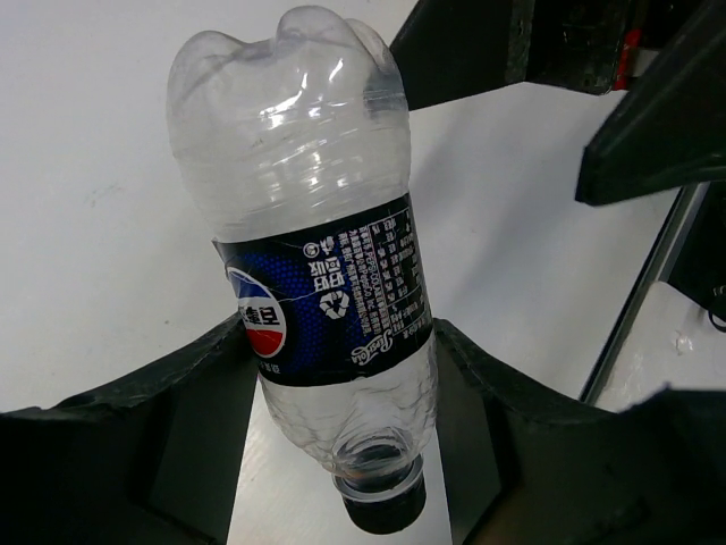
the spot at (242, 260) distance from lens: 11.2 centimetres
sensor-to-spot at (623, 257) distance: 37.7 centimetres
farther from viewpoint the spot at (711, 217) vs the spot at (511, 51): the spot at (711, 217)
measured distance the spot at (711, 217) to the spot at (511, 51): 32.7 centimetres
